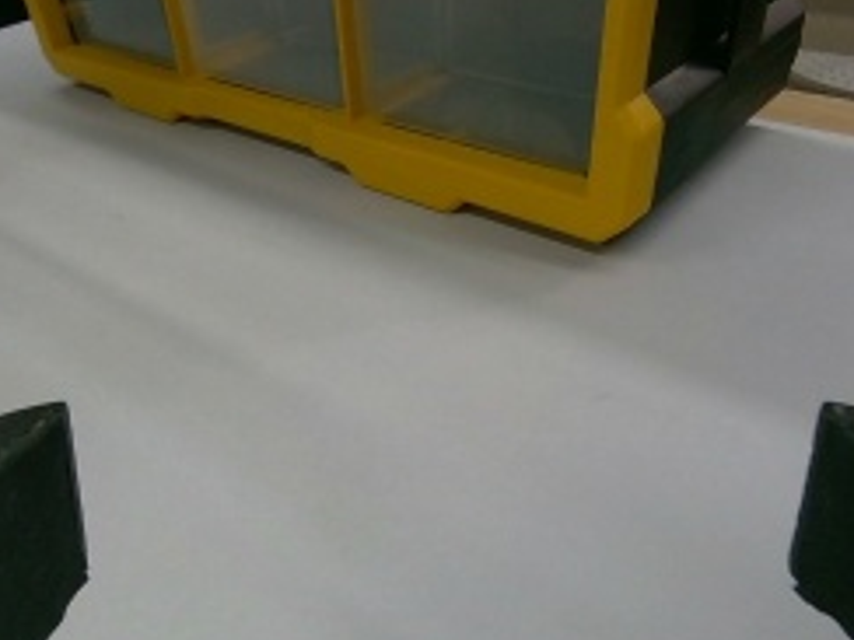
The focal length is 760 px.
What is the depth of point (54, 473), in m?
0.080
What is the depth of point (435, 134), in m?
0.308
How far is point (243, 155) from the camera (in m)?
0.373
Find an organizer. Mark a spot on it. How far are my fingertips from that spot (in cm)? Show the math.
Where the fingertips would meet: at (426, 425), depth ≈ 11.2 cm
Organizer: at (519, 89), depth ≈ 27.2 cm
Ahead = object depth - fingertip depth = 27.2 - 11.2 = 16.0 cm
Right of the fingertips ≈ 4.6 cm
Down from the fingertips ≈ -11.1 cm
Distance = sqrt(ahead^2 + right^2 + down^2) = sqrt(16.0^2 + 4.6^2 + (-11.1)^2) = 20.0 cm
